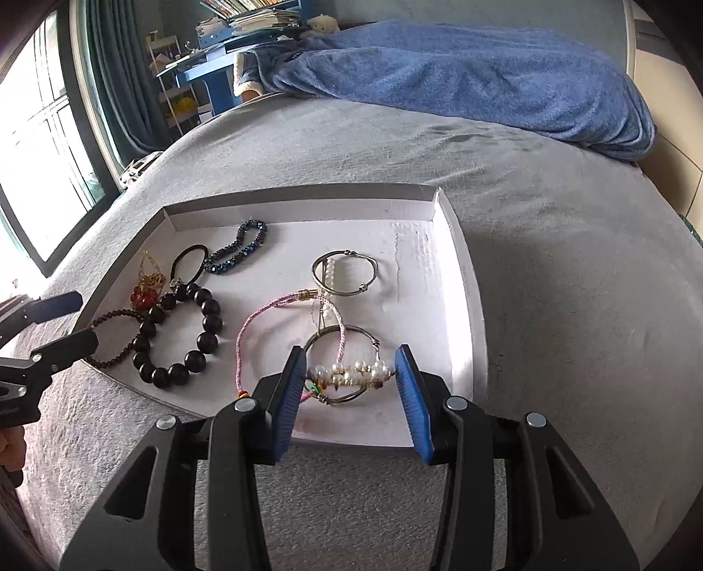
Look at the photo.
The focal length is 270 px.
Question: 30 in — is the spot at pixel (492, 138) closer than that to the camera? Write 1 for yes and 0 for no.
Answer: 1

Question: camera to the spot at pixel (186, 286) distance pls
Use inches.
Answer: 7.6 in

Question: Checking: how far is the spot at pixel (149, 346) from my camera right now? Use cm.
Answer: 16.2 cm

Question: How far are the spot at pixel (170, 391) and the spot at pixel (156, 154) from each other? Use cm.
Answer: 171.4 cm

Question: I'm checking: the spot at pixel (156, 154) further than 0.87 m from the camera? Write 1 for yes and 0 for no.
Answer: 1

